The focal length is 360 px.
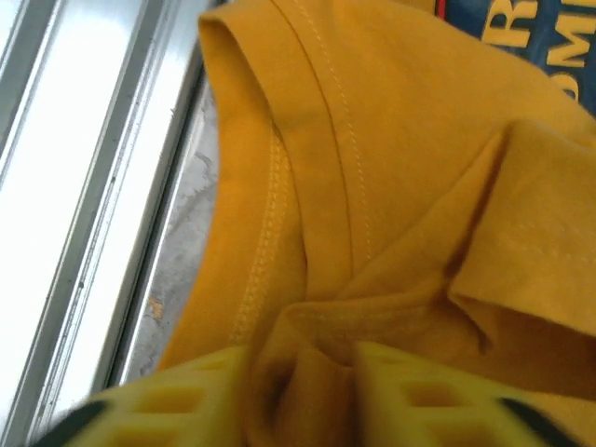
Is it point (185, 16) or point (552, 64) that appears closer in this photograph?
point (185, 16)

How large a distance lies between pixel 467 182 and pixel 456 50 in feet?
0.14

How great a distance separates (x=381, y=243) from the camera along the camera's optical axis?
0.354 feet

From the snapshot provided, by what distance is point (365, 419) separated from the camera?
0.246 ft

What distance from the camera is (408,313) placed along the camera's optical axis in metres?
0.10

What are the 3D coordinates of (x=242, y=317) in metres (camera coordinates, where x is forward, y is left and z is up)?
(0.107, 0.017, -0.027)

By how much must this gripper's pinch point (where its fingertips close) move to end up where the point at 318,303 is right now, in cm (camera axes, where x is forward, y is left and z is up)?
(1.1, -0.5, 1.3)

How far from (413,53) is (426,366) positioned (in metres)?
0.09

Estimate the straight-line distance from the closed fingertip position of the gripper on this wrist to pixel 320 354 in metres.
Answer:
0.008

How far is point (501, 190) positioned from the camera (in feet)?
0.33

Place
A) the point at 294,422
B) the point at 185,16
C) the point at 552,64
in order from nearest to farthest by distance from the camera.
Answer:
the point at 294,422 → the point at 185,16 → the point at 552,64

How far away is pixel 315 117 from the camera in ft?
0.36

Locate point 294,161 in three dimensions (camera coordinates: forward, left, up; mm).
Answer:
(112, 1, 19)

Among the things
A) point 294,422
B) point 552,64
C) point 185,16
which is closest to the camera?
point 294,422

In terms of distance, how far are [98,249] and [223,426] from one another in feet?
0.23

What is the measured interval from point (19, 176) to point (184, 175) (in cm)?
4.5

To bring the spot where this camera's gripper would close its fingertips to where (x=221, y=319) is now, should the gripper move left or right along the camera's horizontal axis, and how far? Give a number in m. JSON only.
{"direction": "left", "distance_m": 0.024}

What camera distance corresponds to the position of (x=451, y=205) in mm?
104

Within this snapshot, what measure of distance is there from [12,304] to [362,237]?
10.0cm

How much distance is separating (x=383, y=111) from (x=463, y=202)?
0.120ft

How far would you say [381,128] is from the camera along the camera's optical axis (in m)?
0.11

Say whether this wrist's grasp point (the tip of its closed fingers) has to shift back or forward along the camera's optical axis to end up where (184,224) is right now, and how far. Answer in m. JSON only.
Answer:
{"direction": "forward", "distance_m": 0.020}

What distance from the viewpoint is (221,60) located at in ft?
0.35

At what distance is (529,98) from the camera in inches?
4.51

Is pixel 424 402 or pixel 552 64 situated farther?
pixel 552 64

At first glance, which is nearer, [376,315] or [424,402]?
[424,402]

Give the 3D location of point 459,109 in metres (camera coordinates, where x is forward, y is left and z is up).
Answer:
(0.111, -0.049, 0.035)
